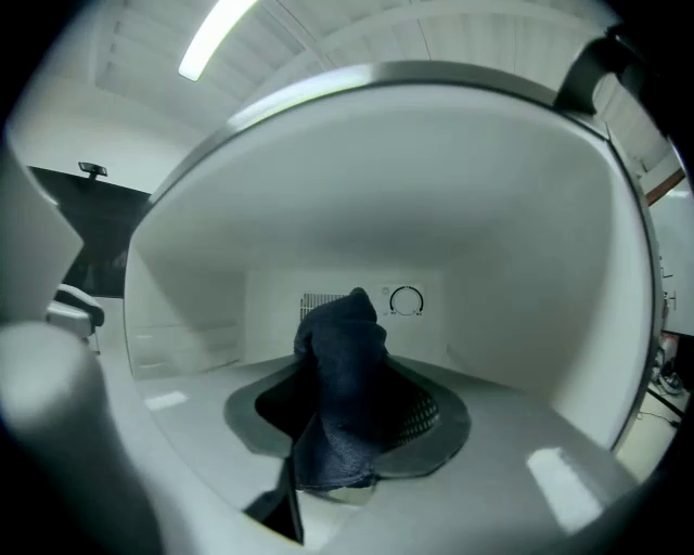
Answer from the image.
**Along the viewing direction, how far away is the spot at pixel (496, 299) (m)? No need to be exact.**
It's 0.09 metres away.

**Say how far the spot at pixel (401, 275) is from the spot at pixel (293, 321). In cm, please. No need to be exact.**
Around 19 centimetres, point to point.

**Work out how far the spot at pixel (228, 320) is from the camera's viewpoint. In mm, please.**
The camera is 250 millimetres from the spot at pixel (228, 320).

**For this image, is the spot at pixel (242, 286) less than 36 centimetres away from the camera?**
Yes.

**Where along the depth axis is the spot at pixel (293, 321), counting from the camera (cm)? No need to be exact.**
26 centimetres.

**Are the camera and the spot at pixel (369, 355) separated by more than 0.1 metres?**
No.

